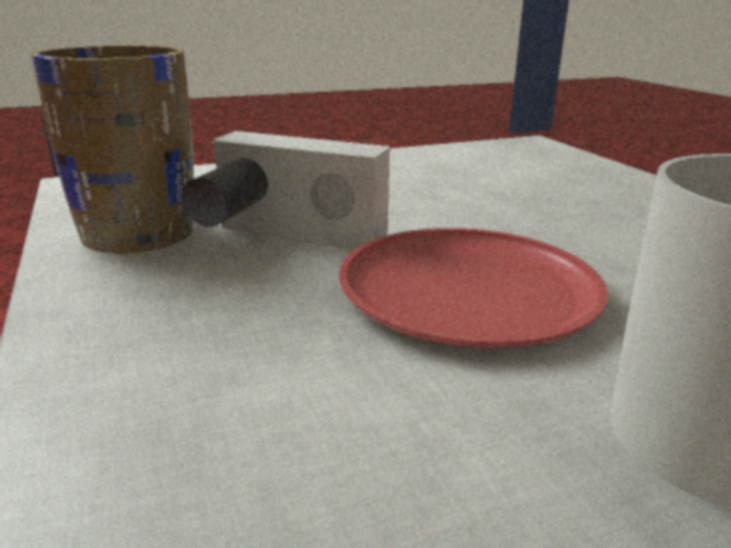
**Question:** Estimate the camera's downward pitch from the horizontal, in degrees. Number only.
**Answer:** 25

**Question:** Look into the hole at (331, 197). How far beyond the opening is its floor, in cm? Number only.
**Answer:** 1

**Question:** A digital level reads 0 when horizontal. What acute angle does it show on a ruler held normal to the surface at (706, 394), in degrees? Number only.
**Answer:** 1

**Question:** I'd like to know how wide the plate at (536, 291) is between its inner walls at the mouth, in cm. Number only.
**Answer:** 13

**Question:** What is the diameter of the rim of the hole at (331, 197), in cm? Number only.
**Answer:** 3

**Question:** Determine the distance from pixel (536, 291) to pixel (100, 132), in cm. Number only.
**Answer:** 26

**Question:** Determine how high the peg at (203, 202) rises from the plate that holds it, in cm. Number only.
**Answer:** 5

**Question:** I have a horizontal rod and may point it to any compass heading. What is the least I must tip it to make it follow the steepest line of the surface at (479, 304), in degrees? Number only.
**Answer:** 0

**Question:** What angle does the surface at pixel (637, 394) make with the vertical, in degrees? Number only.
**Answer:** 1

